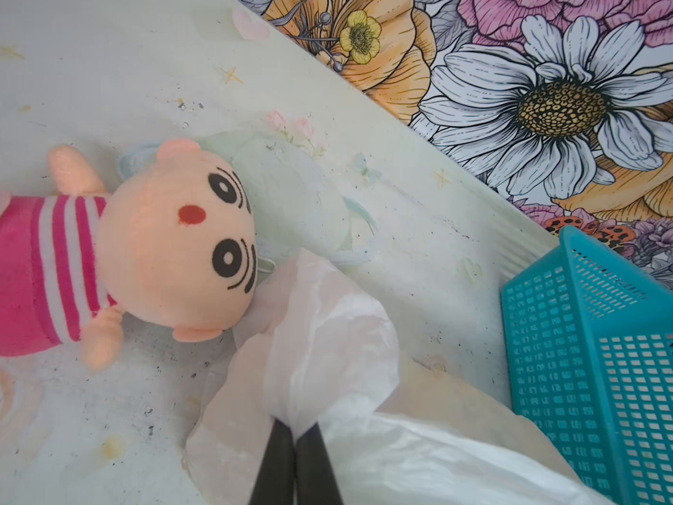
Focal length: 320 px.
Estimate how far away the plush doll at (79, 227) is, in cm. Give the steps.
Physical size ≈ 12.3 cm
Edges: (76, 149), (86, 363)
Size in pixels = √((86 - 76)² + (363 - 149)²) = 214 px
Distance = focal length × physical size / size in pixels = 320 × 12.3 / 214 = 18.4 cm
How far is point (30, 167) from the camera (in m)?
0.242
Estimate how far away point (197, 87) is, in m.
0.343
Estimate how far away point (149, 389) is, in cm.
22.2
